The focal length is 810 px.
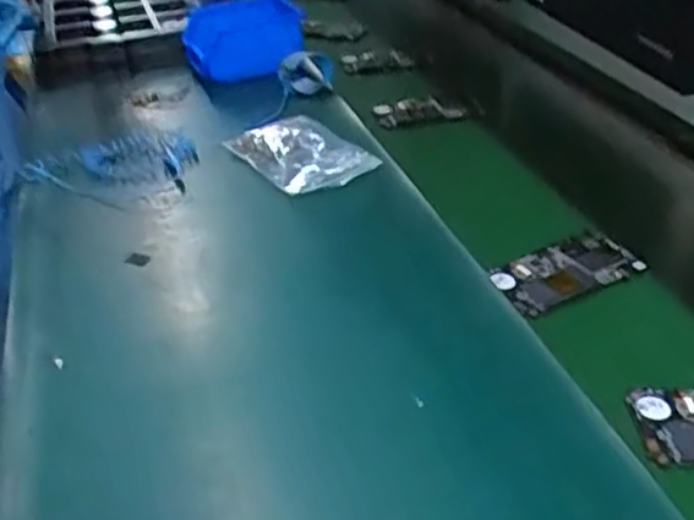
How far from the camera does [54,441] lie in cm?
52.0

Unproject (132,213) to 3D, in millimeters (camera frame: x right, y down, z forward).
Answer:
(-197, -43, 739)

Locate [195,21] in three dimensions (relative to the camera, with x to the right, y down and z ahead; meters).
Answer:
(-0.188, -0.295, 0.998)

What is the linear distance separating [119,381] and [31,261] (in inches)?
5.91

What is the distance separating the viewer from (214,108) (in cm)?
94.7

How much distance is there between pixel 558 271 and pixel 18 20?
1.999 feet

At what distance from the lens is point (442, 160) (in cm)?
90.9

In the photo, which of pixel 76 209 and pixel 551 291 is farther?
pixel 76 209

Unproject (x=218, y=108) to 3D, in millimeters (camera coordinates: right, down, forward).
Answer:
(-150, -177, 939)

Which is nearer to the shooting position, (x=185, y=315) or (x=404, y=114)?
(x=185, y=315)

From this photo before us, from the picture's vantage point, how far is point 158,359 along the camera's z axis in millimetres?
591

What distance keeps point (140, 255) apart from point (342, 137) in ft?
0.761

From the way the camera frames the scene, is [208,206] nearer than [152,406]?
No

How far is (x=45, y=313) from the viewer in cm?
60.3

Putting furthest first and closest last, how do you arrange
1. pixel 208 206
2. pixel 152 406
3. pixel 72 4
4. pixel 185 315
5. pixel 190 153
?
pixel 72 4 → pixel 190 153 → pixel 208 206 → pixel 185 315 → pixel 152 406

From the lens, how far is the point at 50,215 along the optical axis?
0.747 metres

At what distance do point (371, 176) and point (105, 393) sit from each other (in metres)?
0.327

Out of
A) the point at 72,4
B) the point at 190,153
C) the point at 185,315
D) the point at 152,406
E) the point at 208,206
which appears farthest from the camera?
the point at 72,4

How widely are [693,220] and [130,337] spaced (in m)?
0.567

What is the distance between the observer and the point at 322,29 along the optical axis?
3.796 ft

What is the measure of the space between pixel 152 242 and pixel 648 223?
0.530 meters

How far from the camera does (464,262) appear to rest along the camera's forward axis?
0.623 metres

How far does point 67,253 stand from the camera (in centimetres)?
68.5
